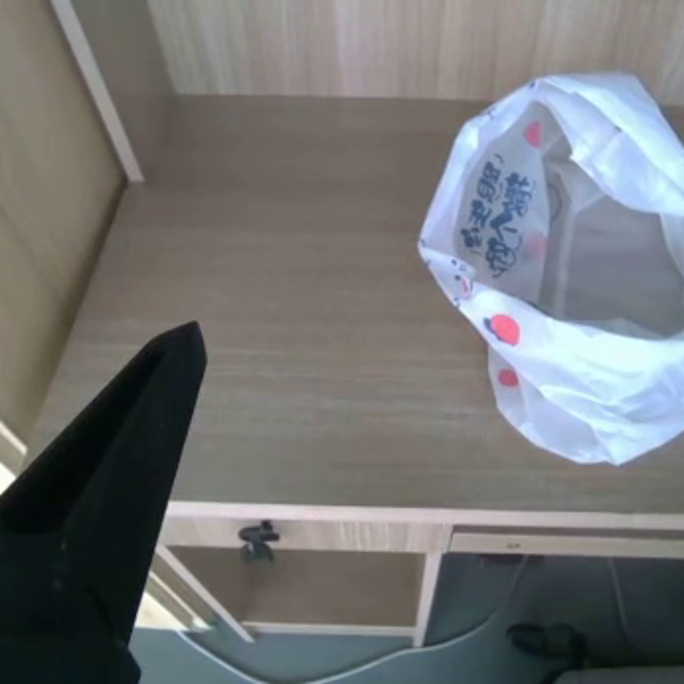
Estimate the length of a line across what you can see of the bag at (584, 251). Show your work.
Real size ≈ 27.8 cm
Opposite edges: (507, 98), (677, 434)
Apparent size = sqrt((677 - 507)^2 + (434 - 98)^2) = 377 px
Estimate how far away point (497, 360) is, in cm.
51.0
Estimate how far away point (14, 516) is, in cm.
8.1
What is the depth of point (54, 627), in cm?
7.5
